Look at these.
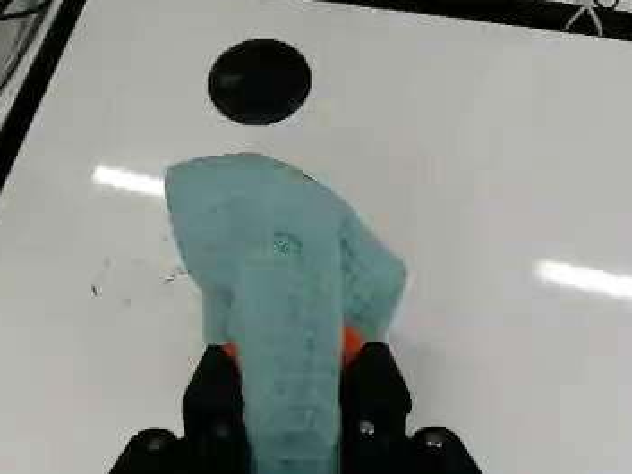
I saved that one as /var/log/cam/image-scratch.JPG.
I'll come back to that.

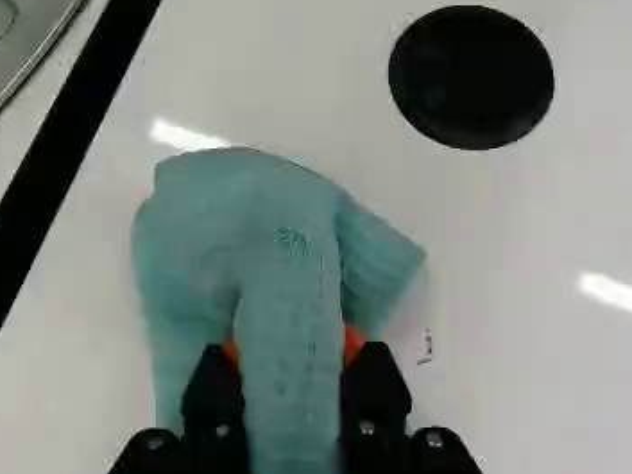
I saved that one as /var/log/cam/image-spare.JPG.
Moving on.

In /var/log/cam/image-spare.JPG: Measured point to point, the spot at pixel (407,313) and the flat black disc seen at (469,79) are 5.3 inches apart.
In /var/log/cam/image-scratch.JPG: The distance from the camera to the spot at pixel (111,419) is 11.0 inches.
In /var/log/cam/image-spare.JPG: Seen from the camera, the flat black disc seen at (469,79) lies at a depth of 9.6 inches.
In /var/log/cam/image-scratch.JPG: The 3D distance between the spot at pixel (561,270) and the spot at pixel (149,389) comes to 12.1 inches.
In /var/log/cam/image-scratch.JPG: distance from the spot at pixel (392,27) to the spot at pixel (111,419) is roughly 15.4 inches
